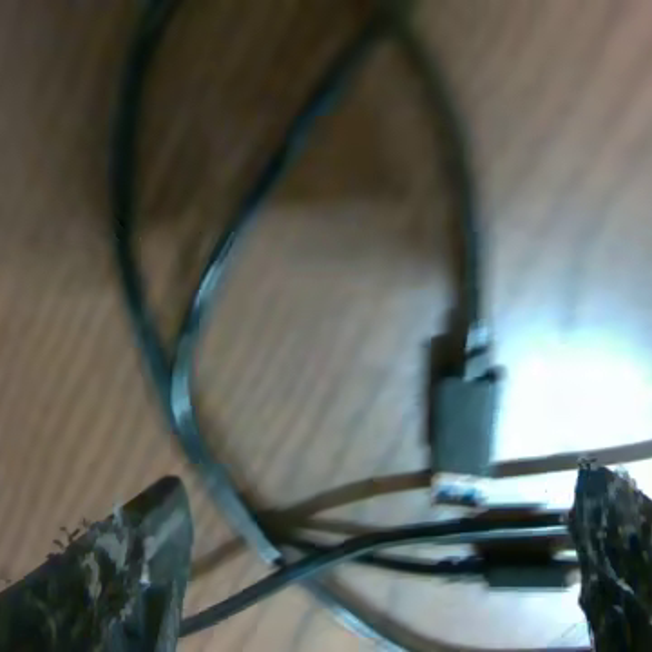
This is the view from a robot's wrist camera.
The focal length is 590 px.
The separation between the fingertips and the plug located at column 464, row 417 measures 5.0 centimetres.
